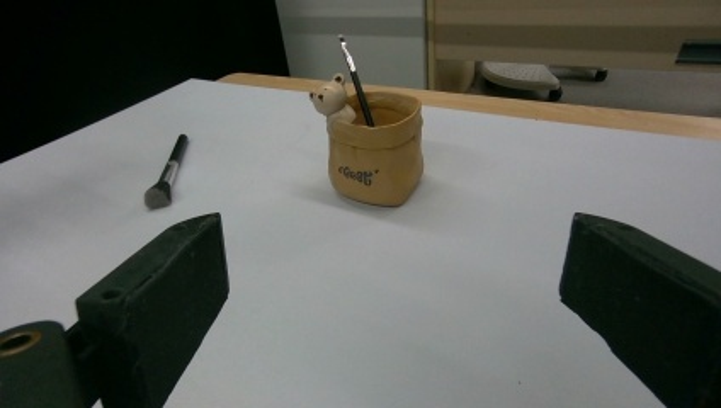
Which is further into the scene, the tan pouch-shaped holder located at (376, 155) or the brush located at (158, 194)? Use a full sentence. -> Of the tan pouch-shaped holder located at (376, 155) and the brush located at (158, 194), the more distant from the viewpoint is the brush.
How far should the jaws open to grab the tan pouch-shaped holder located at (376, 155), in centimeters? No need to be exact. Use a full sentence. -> The breadth of the tan pouch-shaped holder located at (376, 155) is about 7 cm.
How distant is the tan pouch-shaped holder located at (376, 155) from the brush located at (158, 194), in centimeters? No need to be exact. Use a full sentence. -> A straight line from the brush located at (158, 194) to the tan pouch-shaped holder located at (376, 155) would be 22 cm long.
